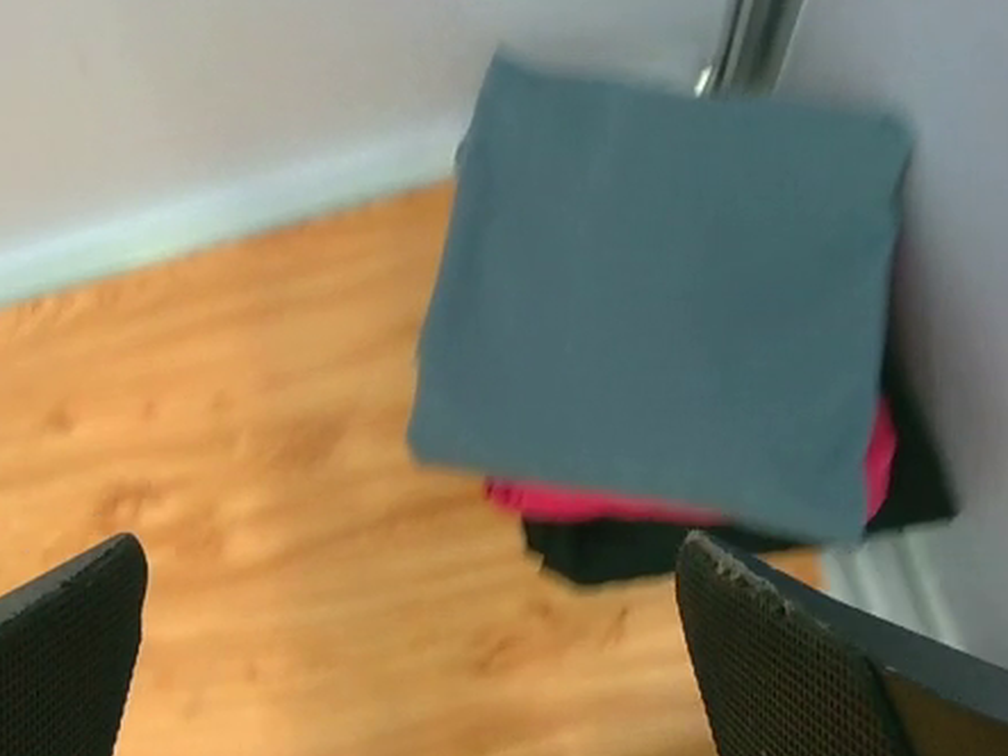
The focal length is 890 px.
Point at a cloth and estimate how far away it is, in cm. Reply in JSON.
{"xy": [654, 319], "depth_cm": 40.9}
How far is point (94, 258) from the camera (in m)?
0.56
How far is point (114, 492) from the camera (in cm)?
51.8
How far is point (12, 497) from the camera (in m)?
0.53
